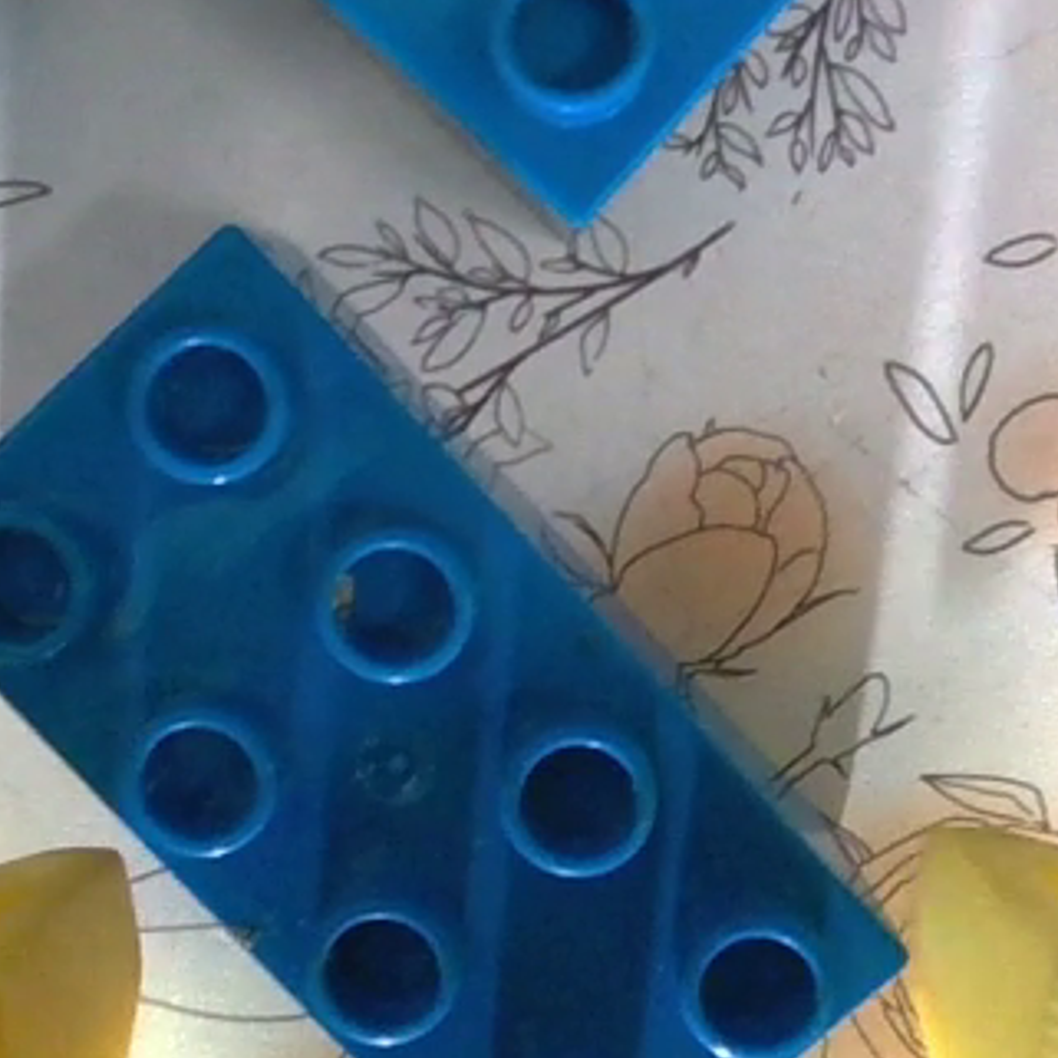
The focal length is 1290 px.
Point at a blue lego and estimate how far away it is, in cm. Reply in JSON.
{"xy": [219, 565], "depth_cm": 8.6}
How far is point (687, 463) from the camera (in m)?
0.097
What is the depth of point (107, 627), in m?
0.086
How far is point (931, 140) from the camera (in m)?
0.095
